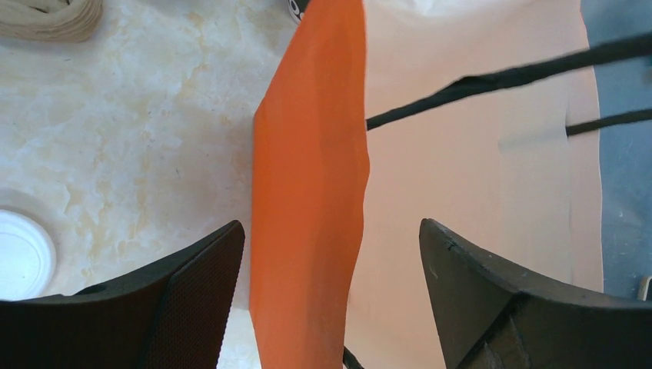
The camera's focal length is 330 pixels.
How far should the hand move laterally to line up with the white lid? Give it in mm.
Left by 255 millimetres
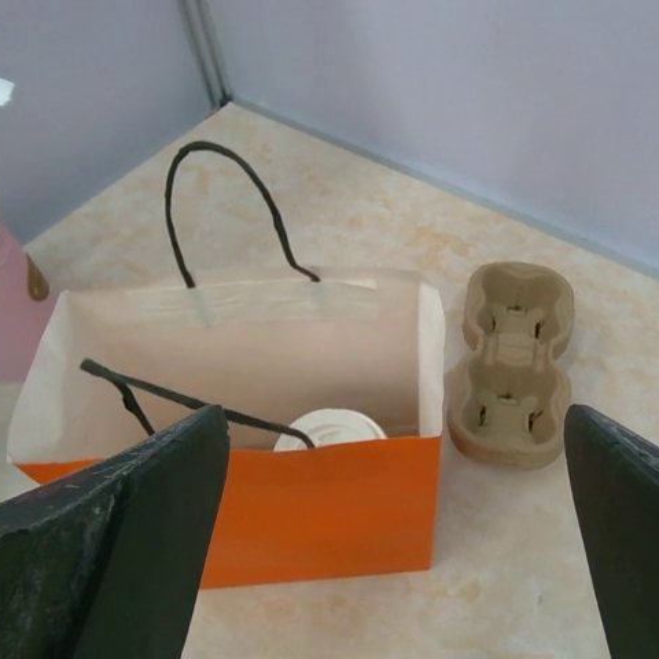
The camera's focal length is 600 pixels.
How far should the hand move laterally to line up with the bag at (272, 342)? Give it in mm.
Left by 91 millimetres
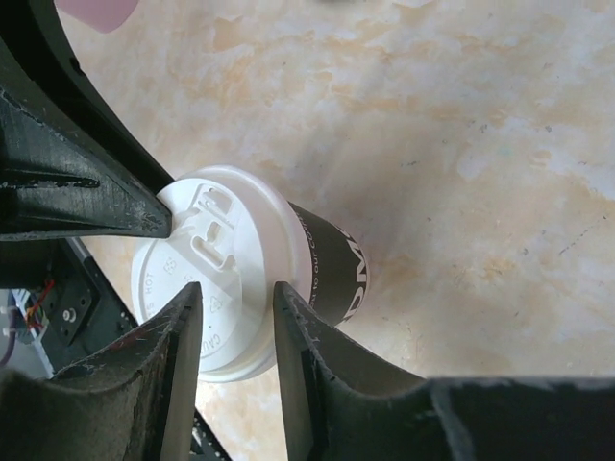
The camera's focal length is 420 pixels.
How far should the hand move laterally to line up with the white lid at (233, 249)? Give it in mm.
Left by 2 millimetres
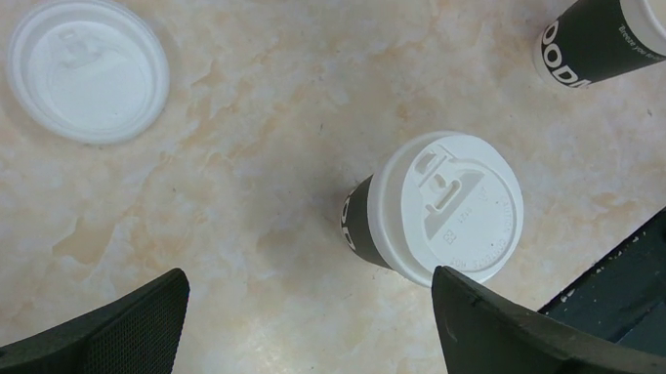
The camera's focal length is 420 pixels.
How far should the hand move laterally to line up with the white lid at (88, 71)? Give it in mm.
Left by 146 millimetres
